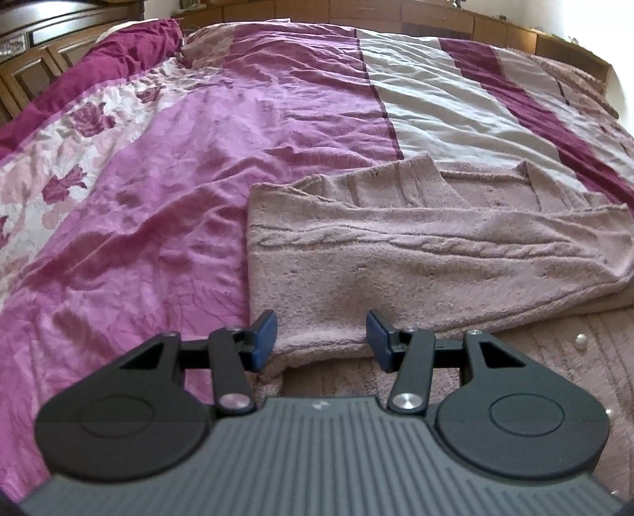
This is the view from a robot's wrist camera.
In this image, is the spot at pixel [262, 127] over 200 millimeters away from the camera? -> yes
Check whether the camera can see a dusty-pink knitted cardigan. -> yes
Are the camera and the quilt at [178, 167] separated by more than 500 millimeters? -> no
